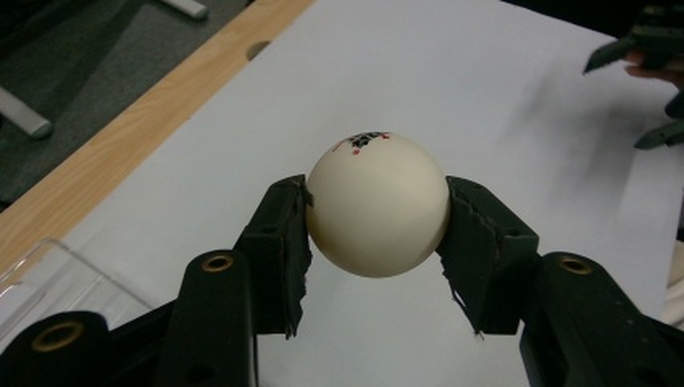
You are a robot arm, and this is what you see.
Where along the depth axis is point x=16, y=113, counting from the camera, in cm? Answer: I'd estimate 116.5 cm.
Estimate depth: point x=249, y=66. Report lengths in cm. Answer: Looks like 44.2 cm.
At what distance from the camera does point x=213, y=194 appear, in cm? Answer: Close to 35.4 cm.
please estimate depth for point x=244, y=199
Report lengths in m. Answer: It's about 0.352 m away.
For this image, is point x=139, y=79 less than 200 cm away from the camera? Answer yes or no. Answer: yes
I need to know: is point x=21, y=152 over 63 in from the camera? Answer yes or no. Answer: no
